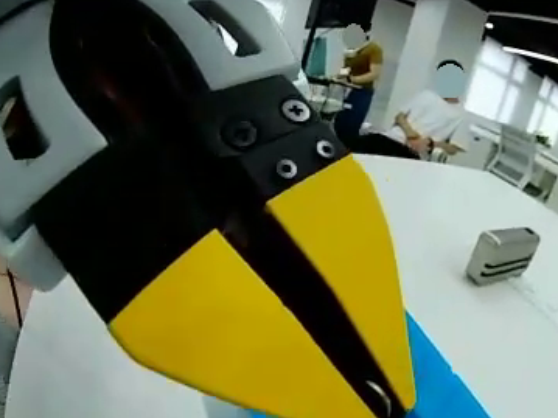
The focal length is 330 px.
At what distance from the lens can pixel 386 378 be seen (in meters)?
0.05

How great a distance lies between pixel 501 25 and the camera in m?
3.35

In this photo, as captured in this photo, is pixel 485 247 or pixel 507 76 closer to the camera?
pixel 485 247

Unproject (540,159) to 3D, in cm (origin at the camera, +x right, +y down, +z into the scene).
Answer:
(222.5, -60.3, 224.5)

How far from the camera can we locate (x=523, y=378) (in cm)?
20.3

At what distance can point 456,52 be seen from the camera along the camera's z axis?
3.11 meters

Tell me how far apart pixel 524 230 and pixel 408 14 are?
4498 mm

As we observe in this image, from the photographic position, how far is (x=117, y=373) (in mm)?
204

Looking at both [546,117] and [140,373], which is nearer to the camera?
[140,373]

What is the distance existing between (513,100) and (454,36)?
2.01 meters

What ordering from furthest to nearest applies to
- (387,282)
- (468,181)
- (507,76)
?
(507,76), (468,181), (387,282)

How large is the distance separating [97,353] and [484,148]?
10.108 feet

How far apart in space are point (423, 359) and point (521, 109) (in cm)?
568.2

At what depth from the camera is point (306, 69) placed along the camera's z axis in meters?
1.73

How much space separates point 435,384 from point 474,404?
0.107ft

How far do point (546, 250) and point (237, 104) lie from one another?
642 mm

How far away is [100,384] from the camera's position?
19.3cm

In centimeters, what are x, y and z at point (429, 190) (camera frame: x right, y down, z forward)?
(30.9, -4.9, 63.8)

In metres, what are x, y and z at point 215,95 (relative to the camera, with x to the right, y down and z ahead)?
(-0.013, -0.021, 0.059)

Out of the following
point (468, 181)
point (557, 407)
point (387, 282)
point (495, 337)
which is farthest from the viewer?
point (468, 181)

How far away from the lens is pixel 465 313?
286mm

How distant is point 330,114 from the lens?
7.312 ft

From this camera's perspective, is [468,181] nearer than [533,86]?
Yes
